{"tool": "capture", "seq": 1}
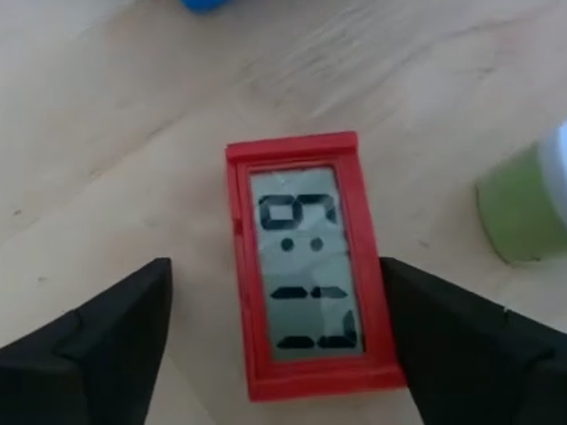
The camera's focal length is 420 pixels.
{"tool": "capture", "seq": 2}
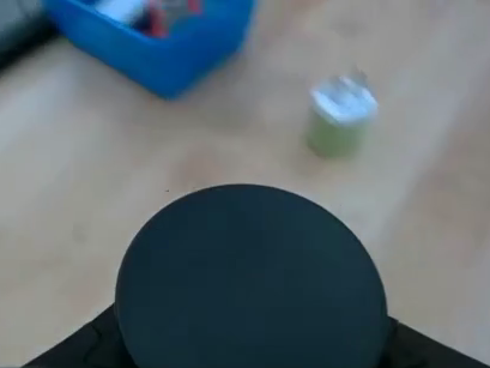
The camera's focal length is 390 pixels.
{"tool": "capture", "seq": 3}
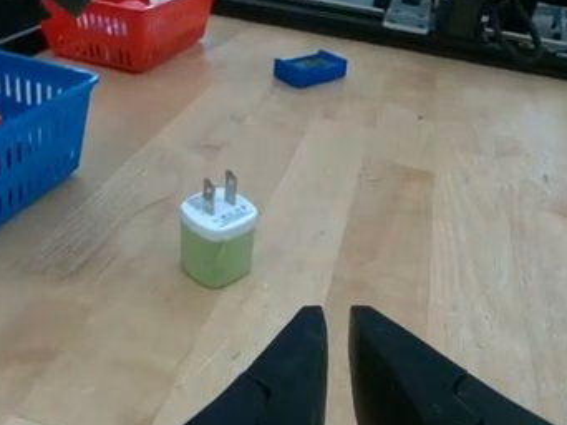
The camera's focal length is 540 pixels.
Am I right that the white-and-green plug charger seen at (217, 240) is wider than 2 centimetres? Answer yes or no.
Yes
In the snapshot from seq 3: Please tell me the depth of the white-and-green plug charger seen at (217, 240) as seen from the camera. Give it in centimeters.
About 23.3 centimetres.
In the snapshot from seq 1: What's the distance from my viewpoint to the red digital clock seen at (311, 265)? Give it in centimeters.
Depth: 9.1 centimetres.
